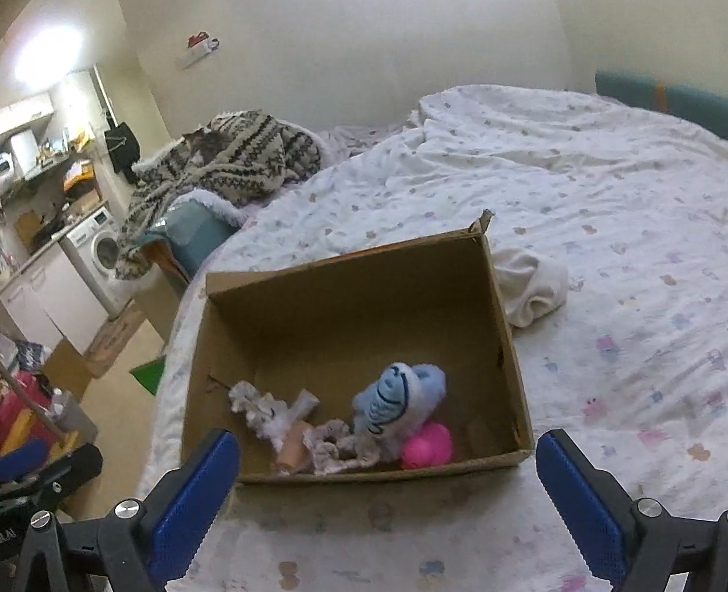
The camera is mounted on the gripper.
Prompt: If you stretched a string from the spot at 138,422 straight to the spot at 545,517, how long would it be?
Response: approx. 160.2 cm

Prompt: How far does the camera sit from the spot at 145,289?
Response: approx. 87.4 cm

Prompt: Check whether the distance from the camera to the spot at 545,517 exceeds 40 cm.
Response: no

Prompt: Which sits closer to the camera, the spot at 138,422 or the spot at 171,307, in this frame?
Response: the spot at 171,307

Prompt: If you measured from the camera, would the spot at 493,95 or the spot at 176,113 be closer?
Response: the spot at 493,95

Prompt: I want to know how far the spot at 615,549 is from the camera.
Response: approx. 4.6 cm

